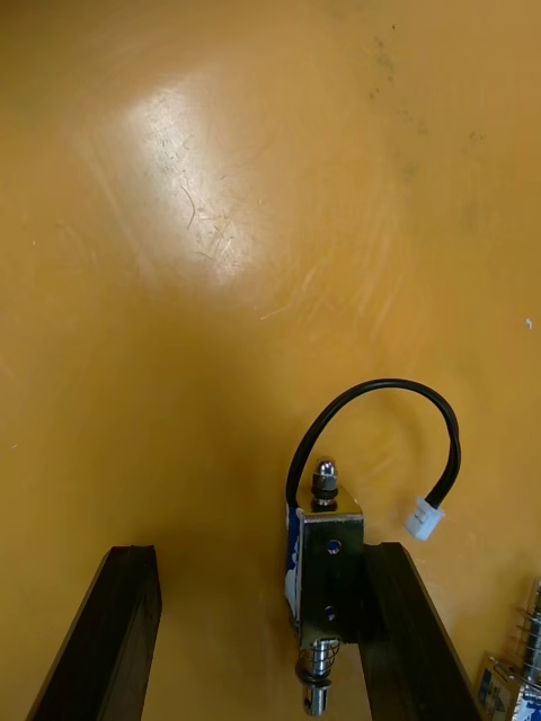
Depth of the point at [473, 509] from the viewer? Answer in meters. 0.110 m
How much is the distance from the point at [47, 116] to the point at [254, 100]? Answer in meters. 0.044 m
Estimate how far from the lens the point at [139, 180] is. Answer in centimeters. 9.5 cm
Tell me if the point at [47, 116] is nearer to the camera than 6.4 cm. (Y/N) N
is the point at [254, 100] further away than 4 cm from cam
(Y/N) Y
